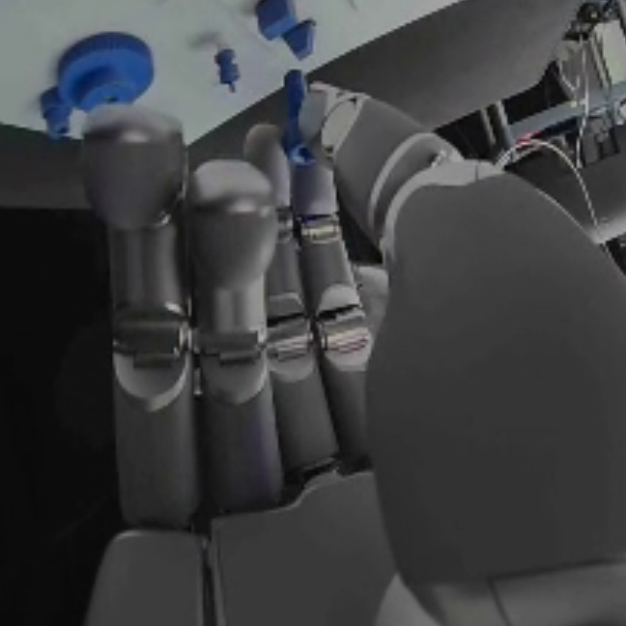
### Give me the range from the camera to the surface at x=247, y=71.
Close to 278 millimetres.

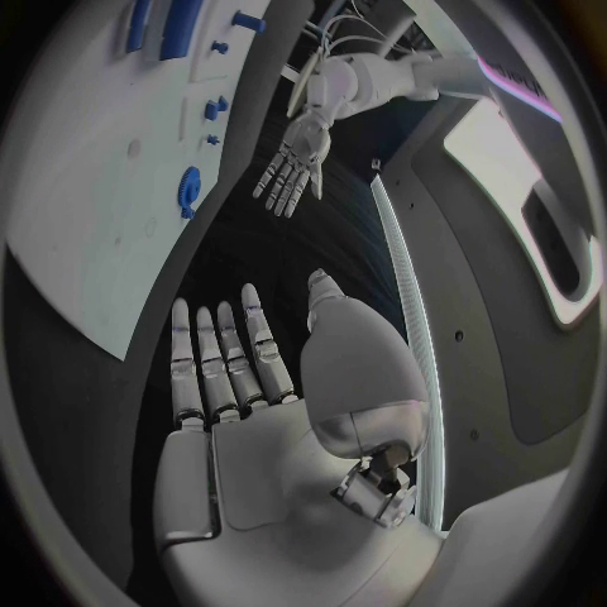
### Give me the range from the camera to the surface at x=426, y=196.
Close to 1490 millimetres.

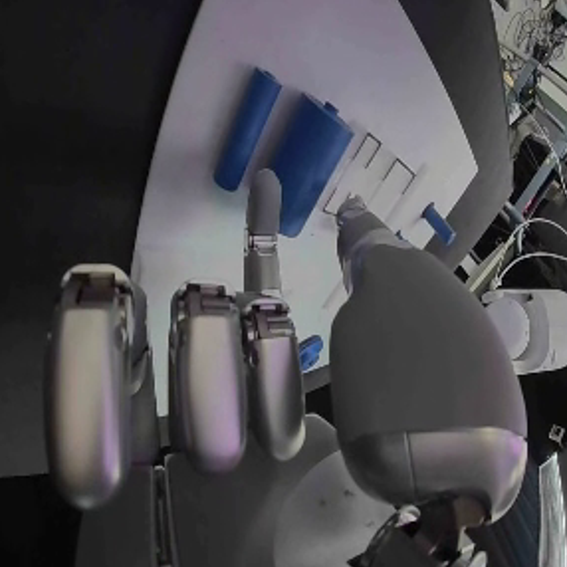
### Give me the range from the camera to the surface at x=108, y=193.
Close to 116 millimetres.

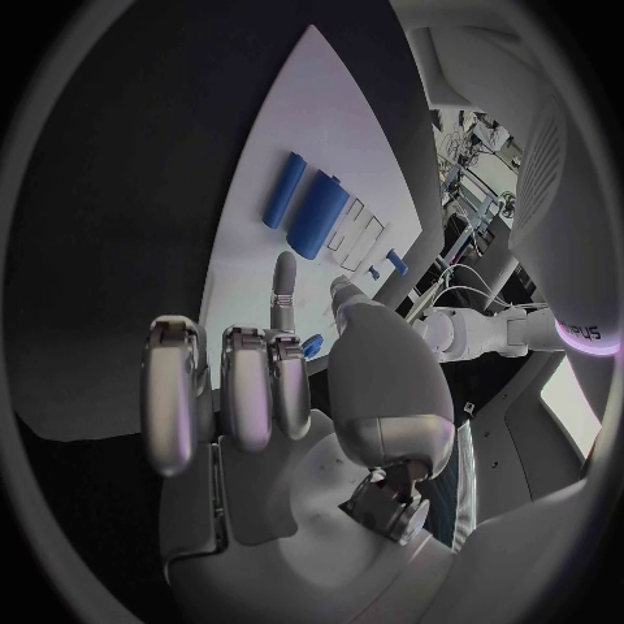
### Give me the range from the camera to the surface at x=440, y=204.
Close to 319 millimetres.

